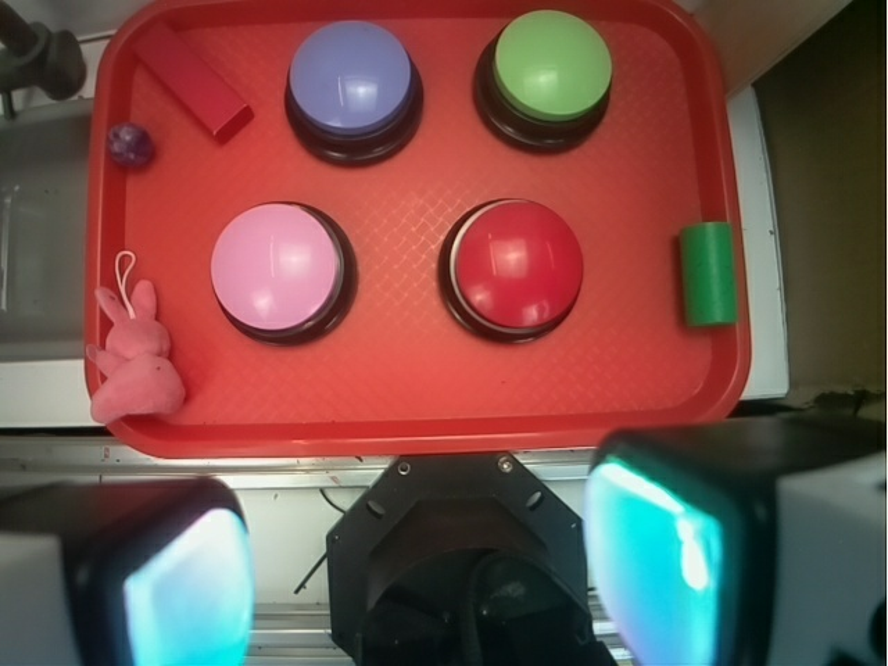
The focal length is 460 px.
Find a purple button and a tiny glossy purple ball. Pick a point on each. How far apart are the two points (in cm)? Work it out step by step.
Purple button: at (353, 81), depth ≈ 25.5 cm
Tiny glossy purple ball: at (129, 142), depth ≈ 26.1 cm
Gap in the image plane ≈ 13.9 cm
Depth gap = 26.1 − 25.5 = 0.6 cm
Distance = √(gap in the image plane² + depth gap²) = √(13.9² + 0.6²) = 13.9 cm
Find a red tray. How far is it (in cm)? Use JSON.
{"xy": [403, 382], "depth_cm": 28.3}
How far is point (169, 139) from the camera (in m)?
0.283
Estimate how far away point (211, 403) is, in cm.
28.0
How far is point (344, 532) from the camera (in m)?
0.266
